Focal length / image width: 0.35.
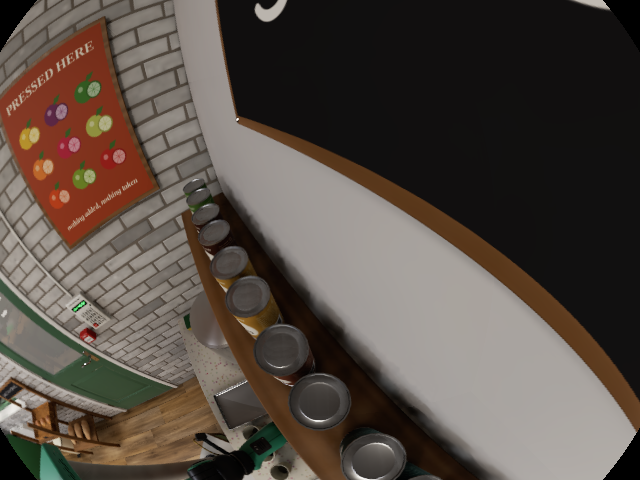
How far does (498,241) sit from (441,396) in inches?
9.15

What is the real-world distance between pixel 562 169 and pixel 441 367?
202 mm

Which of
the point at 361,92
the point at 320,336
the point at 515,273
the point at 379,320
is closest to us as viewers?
the point at 515,273

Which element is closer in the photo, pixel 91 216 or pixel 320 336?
pixel 320 336

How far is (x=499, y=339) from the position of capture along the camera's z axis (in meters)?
0.101

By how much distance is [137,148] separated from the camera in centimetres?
58.3

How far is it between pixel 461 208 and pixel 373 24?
0.286 ft

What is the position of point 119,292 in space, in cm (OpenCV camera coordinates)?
(-105.2, 27.5, 81.7)

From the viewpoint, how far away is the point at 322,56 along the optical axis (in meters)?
0.093

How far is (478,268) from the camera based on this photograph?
0.101 m

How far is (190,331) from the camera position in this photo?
43.06 inches

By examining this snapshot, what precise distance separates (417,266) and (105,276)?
127.2 centimetres

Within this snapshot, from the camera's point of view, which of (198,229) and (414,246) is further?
(198,229)

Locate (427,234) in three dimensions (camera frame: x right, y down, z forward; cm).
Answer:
(6.5, -0.3, 12.4)

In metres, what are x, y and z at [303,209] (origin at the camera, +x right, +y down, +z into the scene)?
(-0.020, -0.036, 0.264)

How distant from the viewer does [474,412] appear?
0.145 meters

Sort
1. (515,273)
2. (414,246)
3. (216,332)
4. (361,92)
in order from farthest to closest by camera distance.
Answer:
(216,332) > (414,246) > (361,92) > (515,273)

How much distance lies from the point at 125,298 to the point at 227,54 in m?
1.276

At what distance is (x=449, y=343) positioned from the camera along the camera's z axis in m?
0.147

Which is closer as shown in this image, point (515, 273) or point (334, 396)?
point (515, 273)

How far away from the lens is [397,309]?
0.194 meters

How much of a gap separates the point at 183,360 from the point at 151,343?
0.415 m

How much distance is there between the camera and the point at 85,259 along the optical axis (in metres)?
0.618
